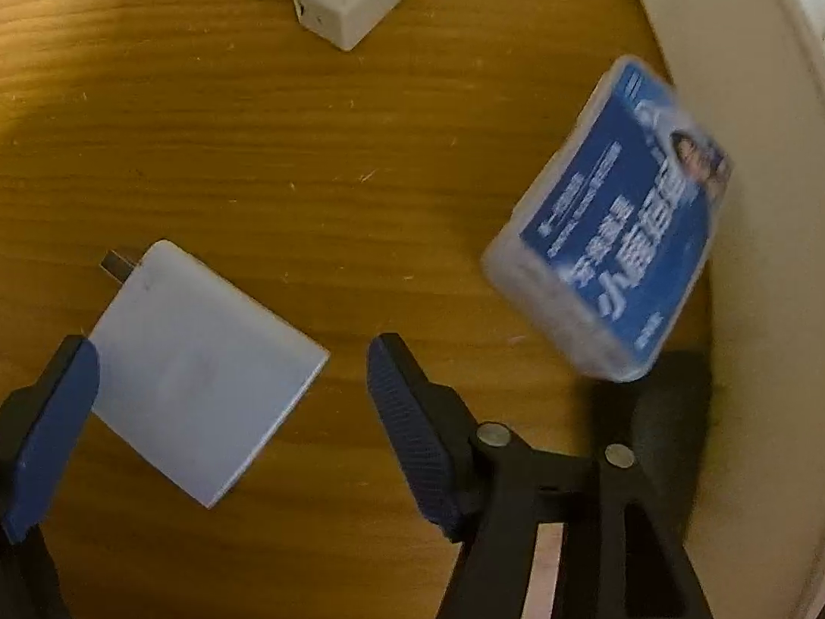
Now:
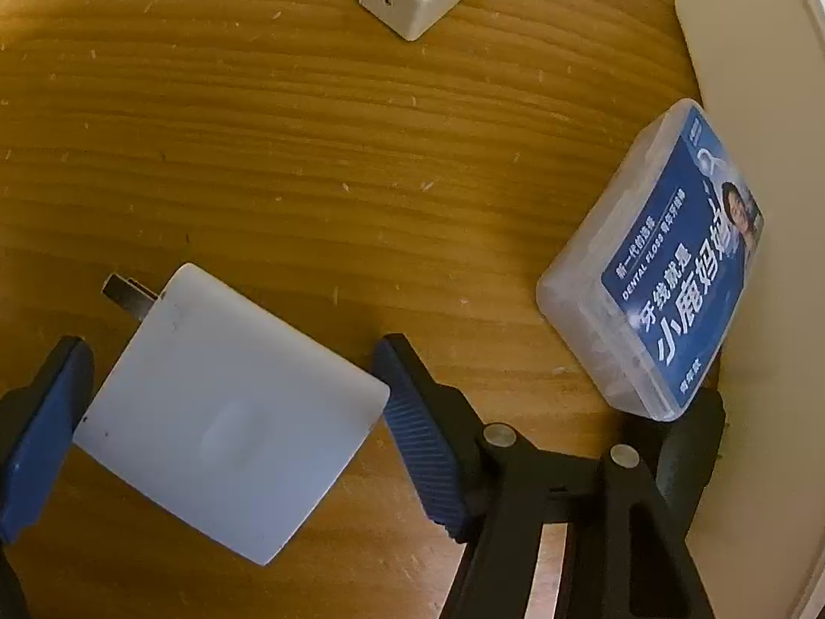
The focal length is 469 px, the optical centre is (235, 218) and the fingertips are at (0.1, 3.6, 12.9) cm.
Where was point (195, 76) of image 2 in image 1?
[165, 105]
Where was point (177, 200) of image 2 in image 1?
[154, 209]
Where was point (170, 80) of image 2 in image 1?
[145, 111]
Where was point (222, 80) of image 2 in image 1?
[186, 106]
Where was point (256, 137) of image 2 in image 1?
[215, 151]
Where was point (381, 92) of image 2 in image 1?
[322, 99]
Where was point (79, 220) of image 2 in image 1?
[78, 232]
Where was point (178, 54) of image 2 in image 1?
[151, 88]
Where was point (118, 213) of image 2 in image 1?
[108, 224]
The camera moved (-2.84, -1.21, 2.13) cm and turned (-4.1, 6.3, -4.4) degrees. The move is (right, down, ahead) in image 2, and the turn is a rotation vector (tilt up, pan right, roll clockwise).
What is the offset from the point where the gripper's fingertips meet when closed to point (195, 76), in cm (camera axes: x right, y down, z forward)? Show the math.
In image 1: (165, 105)
Lens distortion: small
Without the rotation = (165, 105) rotated by (4.1, -6.3, 4.4) degrees = (120, 59)
Parallax in x = 120 - 195 = -75 px
Pixels from centre = 120 - 235 = -115 px
Depth = (focal length · move right - pixels from centre · move ahead) / parallax = (469 · (-2.84) - (-115) · 2.13) / (-75) = (-1331.96 - (-244.95)) / (-75) = -1087.01 / (-75) = 14.5 cm
Right of the camera ≈ -1.3 cm
Down from the camera ≈ -4.5 cm
From the fingertips = (right, down, depth) - fingertips = (-1.3, -4.5, 14.5) - (0.1, 3.6, 12.9) = (-1.4, -8.1, 1.6) cm
Between the fingers? no
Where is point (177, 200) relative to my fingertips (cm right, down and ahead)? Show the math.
In image 1: (154, 209)
Lens distortion: small
Without the rotation = (154, 209) rotated by (4.1, -6.3, 4.4) degrees = (101, 166)
Parallax in x = 101 - 177 = -76 px
Pixels from centre = 101 - 235 = -134 px
Depth = (focal length · move right - pixels from centre · move ahead) / parallax = (469 · (-2.84) - (-134) · 2.13) / (-76) = (-1331.96 - (-285.42)) / (-76) = -1046.54 / (-76) = 13.8 cm
Right of the camera = (x - centre x) · depth / focal length = (177 - 235) · 13.8 / 469 = -1.7 cm
Down from the camera = (y - centre y) · depth / focal length = (200 - 218) · 13.8 / 469 = -0.5 cm
From the fingertips = (right, down, depth) - fingertips = (-1.7, -0.5, 13.8) - (0.1, 3.6, 12.9) = (-1.8, -4.1, 0.9) cm
Between the fingers? no
